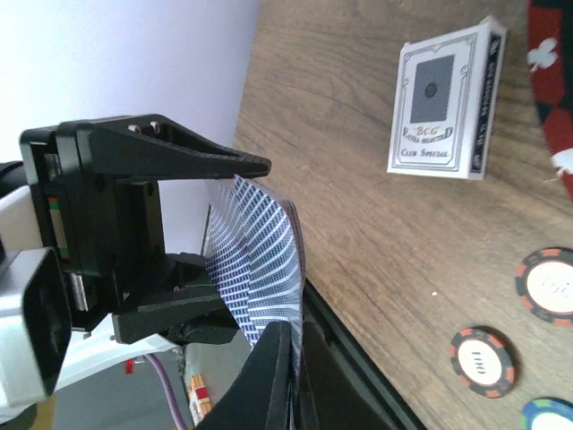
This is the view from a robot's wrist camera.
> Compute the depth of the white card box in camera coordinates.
21.5cm
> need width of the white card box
6.6cm
